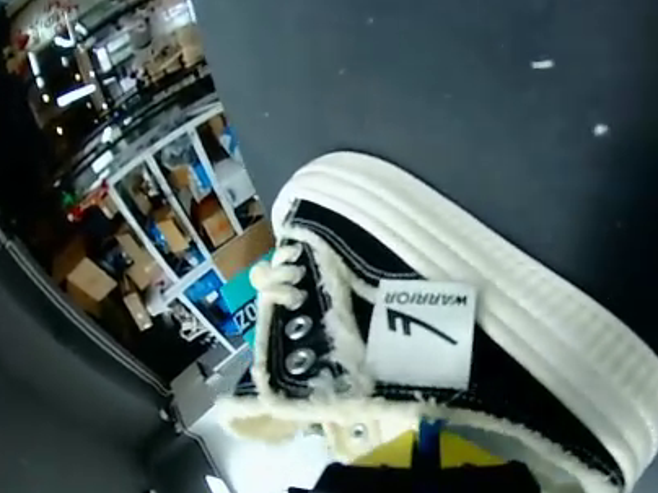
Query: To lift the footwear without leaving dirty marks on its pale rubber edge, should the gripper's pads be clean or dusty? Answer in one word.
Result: Clean
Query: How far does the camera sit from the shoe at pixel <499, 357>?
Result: Seen from the camera, the shoe at pixel <499, 357> lies at a depth of 0.093 m.
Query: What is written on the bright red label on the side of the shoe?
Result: The label is white, not red; it reads WARRIOR.
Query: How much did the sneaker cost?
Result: The photo can't tell us what the sneaker cost.
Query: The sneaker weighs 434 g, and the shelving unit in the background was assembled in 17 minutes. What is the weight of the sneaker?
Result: 434 g
